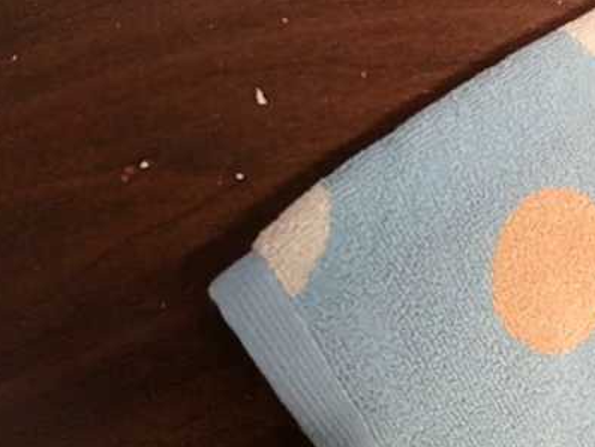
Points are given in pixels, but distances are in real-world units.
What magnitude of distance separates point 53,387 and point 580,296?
0.147 metres

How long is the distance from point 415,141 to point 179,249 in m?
0.065

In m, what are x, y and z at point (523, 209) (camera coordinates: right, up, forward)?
(0.062, 0.004, 0.129)

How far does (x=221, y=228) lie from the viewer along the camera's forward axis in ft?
0.407

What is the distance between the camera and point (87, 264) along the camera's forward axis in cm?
11.9

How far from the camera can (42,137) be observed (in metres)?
0.121

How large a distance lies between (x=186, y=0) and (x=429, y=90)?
72mm

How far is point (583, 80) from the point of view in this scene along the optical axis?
0.137 meters

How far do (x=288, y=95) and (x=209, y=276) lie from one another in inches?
2.00

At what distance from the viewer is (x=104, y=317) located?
0.389 ft

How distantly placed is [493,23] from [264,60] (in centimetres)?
7.2

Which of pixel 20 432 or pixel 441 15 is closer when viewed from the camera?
pixel 20 432

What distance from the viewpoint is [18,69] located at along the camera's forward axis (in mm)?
122

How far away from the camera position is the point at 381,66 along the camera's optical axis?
0.438ft

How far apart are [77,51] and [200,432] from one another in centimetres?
10.6

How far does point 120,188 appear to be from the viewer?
0.122 meters

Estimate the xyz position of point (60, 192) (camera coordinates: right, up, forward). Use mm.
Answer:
(-61, 8, 120)

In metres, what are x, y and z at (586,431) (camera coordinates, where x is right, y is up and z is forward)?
(0.087, -0.062, 0.125)

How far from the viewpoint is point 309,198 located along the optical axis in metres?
0.120
